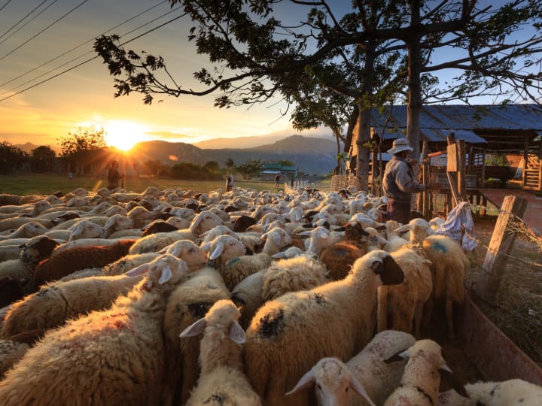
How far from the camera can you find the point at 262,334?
2258 millimetres

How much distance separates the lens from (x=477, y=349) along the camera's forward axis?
3.06m

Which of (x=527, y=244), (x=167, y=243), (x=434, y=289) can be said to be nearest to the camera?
(x=434, y=289)

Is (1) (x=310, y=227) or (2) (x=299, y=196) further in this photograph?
(2) (x=299, y=196)

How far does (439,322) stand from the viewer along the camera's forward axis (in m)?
3.89

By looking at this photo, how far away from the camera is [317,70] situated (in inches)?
483

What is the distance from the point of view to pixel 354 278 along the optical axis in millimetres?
3170

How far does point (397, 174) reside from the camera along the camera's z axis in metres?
5.63

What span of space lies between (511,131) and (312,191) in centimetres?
1744

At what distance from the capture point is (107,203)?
372 inches

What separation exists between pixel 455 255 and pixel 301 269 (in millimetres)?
2241

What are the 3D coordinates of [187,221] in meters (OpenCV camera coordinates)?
(-2.09, 0.46, 6.99)

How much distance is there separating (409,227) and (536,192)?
12.0m

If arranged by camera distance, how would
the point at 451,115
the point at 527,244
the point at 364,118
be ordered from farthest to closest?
the point at 451,115, the point at 364,118, the point at 527,244

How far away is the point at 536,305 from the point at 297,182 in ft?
108

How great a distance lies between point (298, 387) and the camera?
1.87 metres

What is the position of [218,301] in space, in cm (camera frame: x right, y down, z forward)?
(-47, 88, 252)

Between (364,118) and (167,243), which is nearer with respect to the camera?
(167,243)

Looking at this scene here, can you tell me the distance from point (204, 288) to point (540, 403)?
2660mm

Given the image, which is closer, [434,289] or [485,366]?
[485,366]

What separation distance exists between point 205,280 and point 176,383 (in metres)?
0.99

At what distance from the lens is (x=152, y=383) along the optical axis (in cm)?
220

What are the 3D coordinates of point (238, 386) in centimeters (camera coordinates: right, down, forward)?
(-22, 125, 191)
